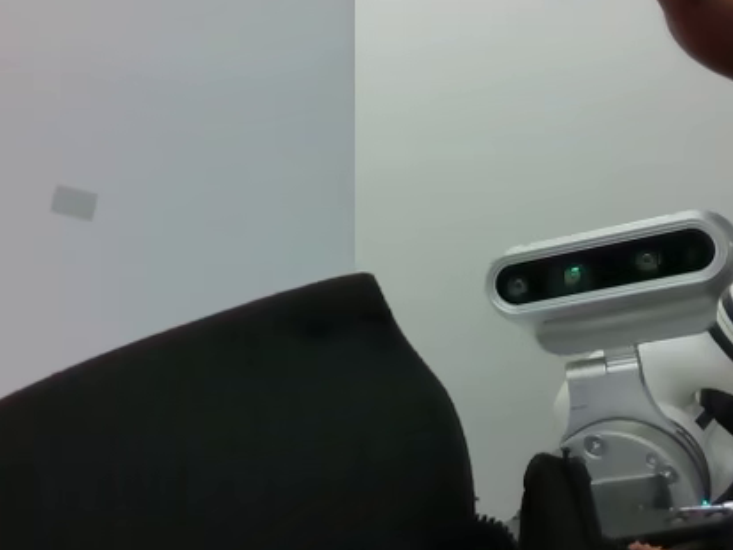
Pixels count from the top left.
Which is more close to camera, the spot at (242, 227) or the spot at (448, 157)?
The spot at (242, 227)
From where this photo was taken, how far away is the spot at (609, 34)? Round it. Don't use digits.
Seven feet
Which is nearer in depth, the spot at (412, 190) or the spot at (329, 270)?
The spot at (329, 270)
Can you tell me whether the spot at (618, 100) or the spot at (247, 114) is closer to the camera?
The spot at (247, 114)
